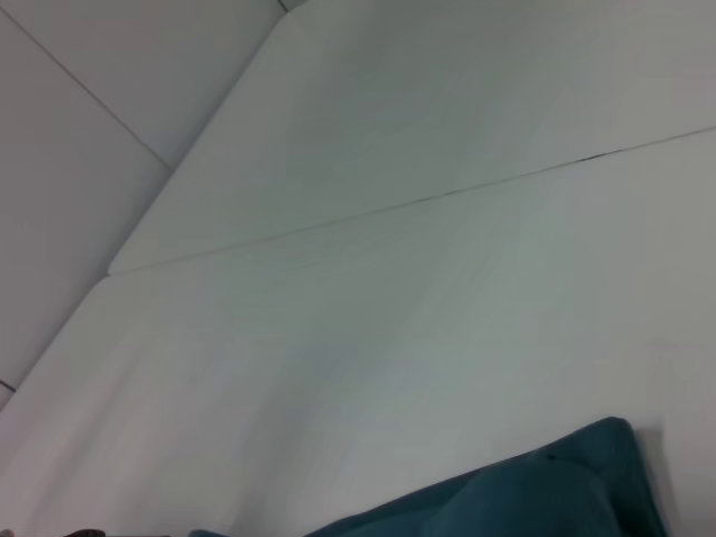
the surface at x=520, y=168 depth from viewpoint (inches): 18.7
the surface at x=296, y=366 depth (from camera) (inches): 19.3
camera-to-surface at x=152, y=135 distance (inches): 39.6
the surface at x=207, y=367 z distance from camera (inches): 22.5
the surface at x=678, y=320 distance from viewpoint (inches): 12.6
viewer distance to the surface at x=280, y=444 (inches): 17.5
